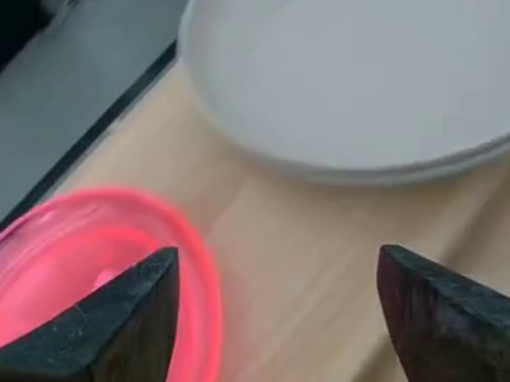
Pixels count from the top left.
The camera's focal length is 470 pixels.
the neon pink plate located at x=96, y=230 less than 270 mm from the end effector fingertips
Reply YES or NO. YES
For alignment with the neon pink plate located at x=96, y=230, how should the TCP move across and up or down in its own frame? 83 mm left, then 44 mm down
